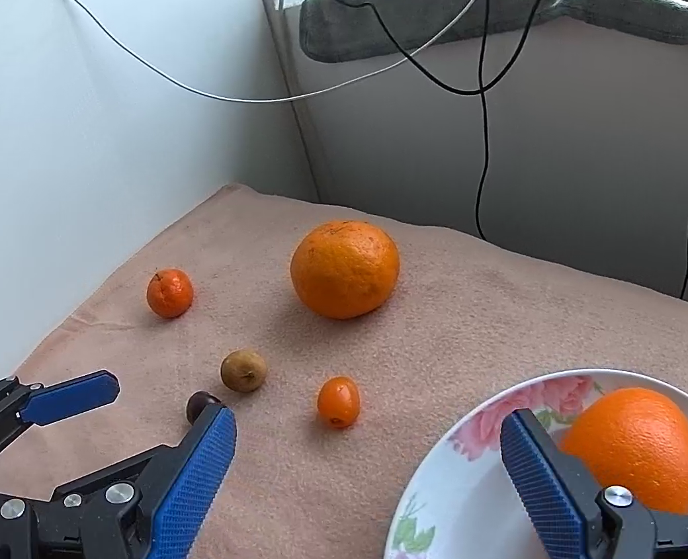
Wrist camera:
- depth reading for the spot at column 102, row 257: 14.2 inches.
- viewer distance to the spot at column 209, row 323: 11.9 inches.
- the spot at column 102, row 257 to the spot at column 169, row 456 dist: 13.8 inches.
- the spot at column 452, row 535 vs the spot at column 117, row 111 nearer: The spot at column 452, row 535.
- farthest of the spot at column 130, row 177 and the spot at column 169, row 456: The spot at column 130, row 177.
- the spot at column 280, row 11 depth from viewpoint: 16.6 inches.
